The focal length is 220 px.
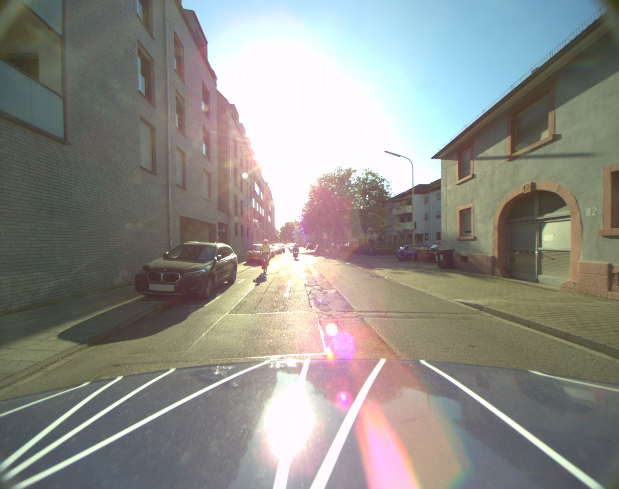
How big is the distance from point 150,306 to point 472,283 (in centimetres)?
1076

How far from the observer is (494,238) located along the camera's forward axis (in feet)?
31.0

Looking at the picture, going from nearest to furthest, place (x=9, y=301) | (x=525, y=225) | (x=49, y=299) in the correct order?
(x=9, y=301) → (x=49, y=299) → (x=525, y=225)

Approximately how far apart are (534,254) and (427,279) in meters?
3.56

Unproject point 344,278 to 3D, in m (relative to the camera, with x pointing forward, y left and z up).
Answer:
(10.46, -1.61, -1.61)

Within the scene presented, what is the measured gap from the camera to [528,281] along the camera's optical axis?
818cm

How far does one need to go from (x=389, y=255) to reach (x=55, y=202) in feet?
84.3

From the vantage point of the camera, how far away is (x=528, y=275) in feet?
26.7

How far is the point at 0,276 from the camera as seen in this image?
4.45 meters

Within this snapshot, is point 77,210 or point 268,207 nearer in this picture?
point 77,210

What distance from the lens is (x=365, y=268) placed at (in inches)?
576

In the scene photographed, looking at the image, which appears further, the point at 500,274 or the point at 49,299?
the point at 500,274

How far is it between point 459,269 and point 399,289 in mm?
5933

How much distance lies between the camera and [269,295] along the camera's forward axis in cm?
736

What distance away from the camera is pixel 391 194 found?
50.6 m

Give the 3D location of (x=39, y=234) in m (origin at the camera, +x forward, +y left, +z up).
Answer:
(5.15, 6.29, 0.24)

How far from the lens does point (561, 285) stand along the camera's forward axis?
275 inches

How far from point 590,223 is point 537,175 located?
2315mm

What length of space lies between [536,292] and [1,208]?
1367 cm

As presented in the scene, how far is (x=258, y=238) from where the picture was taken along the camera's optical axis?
121ft

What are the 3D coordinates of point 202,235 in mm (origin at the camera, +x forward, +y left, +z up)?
(16797, 8104, 699)

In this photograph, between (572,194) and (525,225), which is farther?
(525,225)

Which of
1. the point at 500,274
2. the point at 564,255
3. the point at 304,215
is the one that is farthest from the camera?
the point at 304,215
